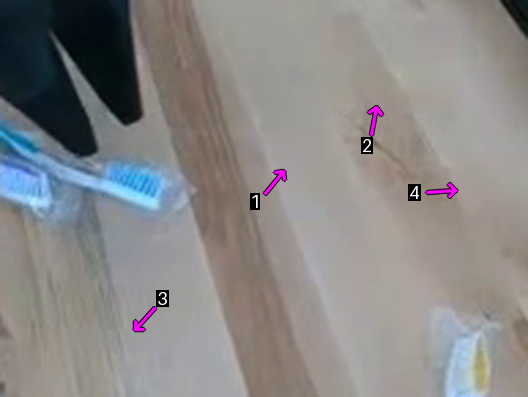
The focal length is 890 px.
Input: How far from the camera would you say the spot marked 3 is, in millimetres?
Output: 365 millimetres
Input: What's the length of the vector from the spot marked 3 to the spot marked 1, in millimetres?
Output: 121 millimetres
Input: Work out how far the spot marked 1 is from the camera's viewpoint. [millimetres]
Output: 443 millimetres
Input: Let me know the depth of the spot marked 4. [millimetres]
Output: 449 millimetres
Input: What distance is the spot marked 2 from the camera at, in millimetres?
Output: 486 millimetres
